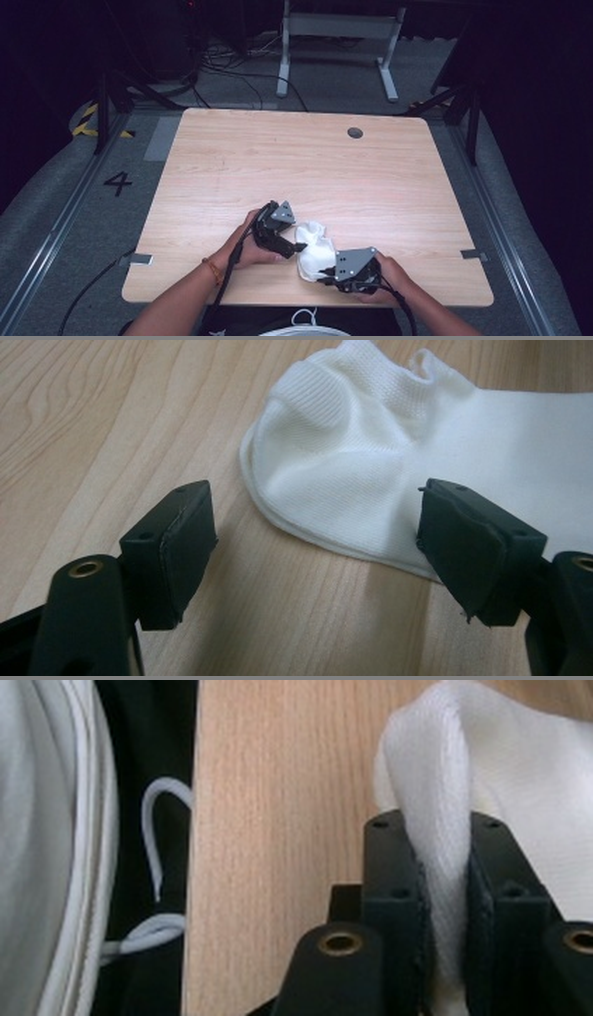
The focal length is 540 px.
Operator: So which is further, the spot at (70, 1009) or the spot at (394, 929)?
Robot: The spot at (70, 1009)
Operator: Could you estimate how far the spot at (130, 810) is from the camera?
Robot: Roughly 19.1 centimetres
Operator: Which of the spot at (105, 813) and the spot at (292, 870) is at the front, depth-wise?
Robot: The spot at (292, 870)
Operator: What is the distance between the camera and the spot at (165, 785)?
Robot: Roughly 18.9 centimetres
Operator: Compute the norm of the vector from the spot at (105, 813) to the spot at (165, 785).
Robot: Roughly 2.0 centimetres
Operator: Where along the depth axis is the spot at (135, 910), counting from the camera?
Robot: Roughly 18.7 centimetres
